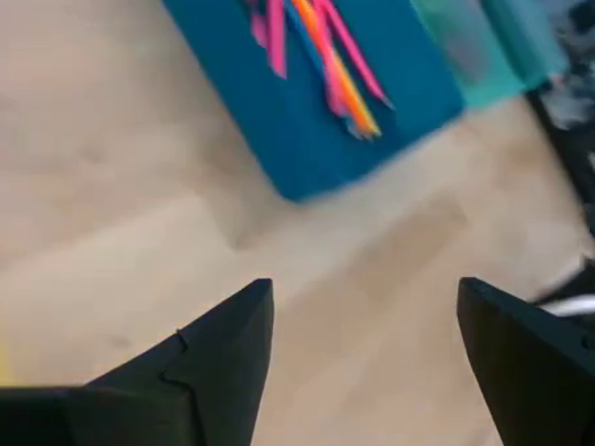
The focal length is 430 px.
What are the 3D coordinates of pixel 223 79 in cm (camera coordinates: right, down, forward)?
(-5.0, -9.7, 29.4)

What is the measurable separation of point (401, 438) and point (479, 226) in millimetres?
237

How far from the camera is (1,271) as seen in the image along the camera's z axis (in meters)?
0.21

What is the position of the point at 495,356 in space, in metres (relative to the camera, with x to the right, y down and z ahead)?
(0.041, 0.028, 0.085)

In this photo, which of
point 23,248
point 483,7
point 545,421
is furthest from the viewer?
point 483,7

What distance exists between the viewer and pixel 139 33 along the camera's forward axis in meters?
0.29

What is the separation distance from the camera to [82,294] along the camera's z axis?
22.7 cm

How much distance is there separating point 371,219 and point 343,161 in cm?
5.4

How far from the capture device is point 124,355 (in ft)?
0.75

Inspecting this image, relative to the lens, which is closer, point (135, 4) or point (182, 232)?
point (182, 232)

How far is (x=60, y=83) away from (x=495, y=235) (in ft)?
1.36

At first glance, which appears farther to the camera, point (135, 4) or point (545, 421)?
point (135, 4)

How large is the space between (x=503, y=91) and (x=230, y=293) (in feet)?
1.27

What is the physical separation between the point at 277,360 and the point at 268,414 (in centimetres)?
3.2

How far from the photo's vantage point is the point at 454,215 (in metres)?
0.42

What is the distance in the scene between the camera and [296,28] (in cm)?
36.2

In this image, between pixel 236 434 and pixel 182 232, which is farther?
pixel 182 232

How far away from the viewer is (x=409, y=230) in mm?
379

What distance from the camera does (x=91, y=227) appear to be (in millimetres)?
239

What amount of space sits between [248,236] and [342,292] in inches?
3.29

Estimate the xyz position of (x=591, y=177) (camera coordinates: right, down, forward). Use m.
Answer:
(0.440, -0.068, 0.603)

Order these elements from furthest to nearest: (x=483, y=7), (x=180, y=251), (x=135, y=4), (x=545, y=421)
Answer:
(x=483, y=7), (x=135, y=4), (x=180, y=251), (x=545, y=421)

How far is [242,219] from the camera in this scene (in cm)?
29.0
